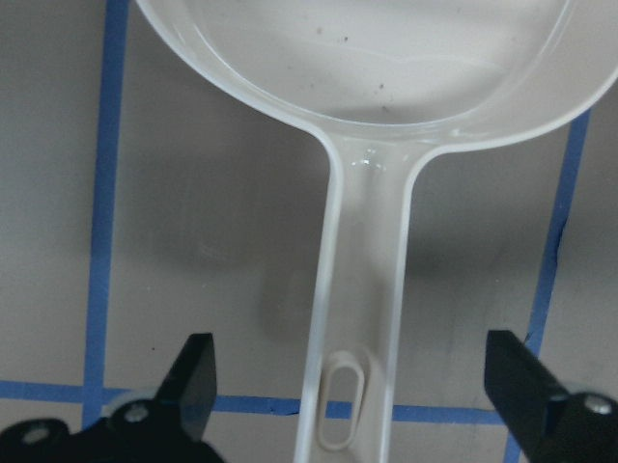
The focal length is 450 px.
What's the z-distance of pixel (351, 85) from the camera? 22.2cm.
So how far away from us is pixel (67, 323) in this picture? 22.8cm.
Quick one: how much further out is pixel (321, 118) than pixel (393, 203)? 4.6cm.
Between pixel (393, 203) and pixel (351, 85), how far is it? 7.8cm.
Judging from the image, how far is pixel (358, 84) from pixel (24, 78)? 15.7cm.
How far into the scene is pixel (246, 207), counting from the camera? 22.9cm.
